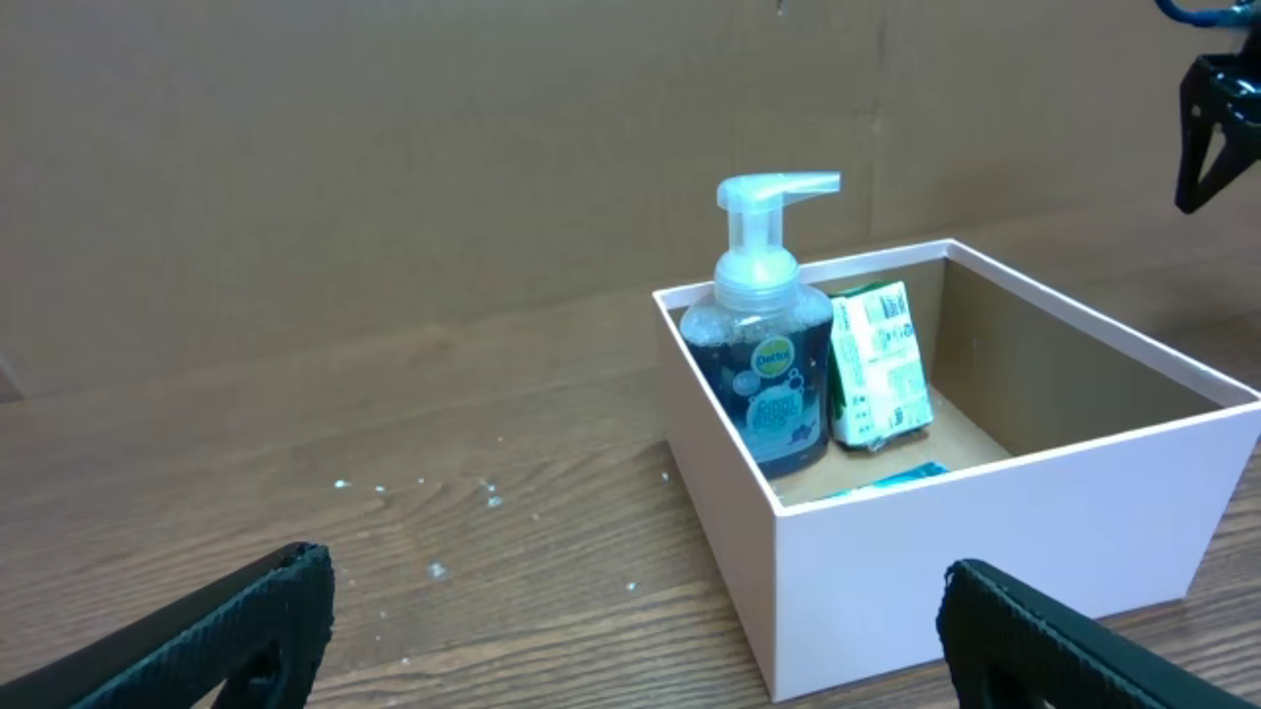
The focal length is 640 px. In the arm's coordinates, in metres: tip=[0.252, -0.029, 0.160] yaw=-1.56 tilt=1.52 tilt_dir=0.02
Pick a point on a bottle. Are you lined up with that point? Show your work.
Bottle: at (755, 327)
Where the gripper would land if lowered straight down: below the picture
Gap right in the picture: about 0.053 m
Gap up in the picture: about 0.215 m
Picture right, in the arm's axes = (cos(yaw), sin(yaw)) = (cos(-1.56), sin(-1.56)) = (0.011, -1.000)
Picture up, in the arm's axes = (-sin(yaw), cos(yaw)) = (1.000, 0.011)
Move = gap right * picture right + gap up * picture up = 0.053 * (0.011, -1.000) + 0.215 * (1.000, 0.011) = (0.216, -0.051) m
New position = tip + move = (0.252, -0.029) + (0.216, -0.051) = (0.468, -0.080) m
Distance to move = sqrt(0.216^2 + (-0.051)^2) = 0.222 m
Lined up (within 0.02 m)? 0.222 >= 0.02, so no
